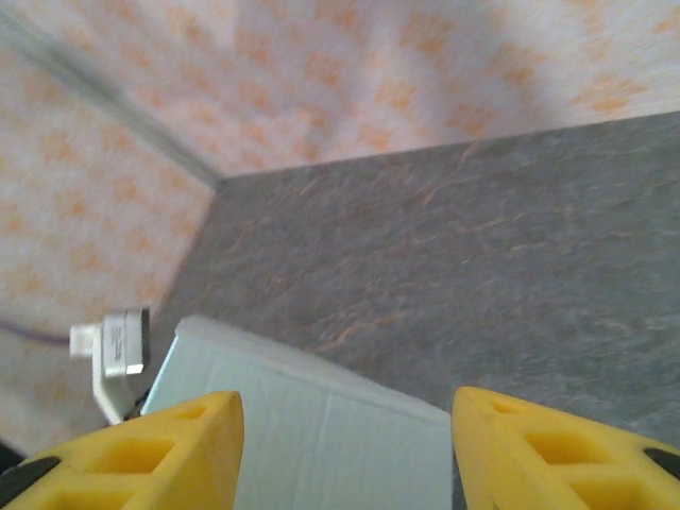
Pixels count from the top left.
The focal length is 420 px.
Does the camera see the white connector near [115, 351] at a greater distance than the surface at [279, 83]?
No

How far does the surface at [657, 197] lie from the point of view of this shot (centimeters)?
37 centimeters

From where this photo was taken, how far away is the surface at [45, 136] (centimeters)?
67 centimeters

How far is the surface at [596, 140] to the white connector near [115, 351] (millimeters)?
474 millimeters

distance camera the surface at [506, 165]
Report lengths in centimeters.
48 centimeters

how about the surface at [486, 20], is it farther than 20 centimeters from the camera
Yes

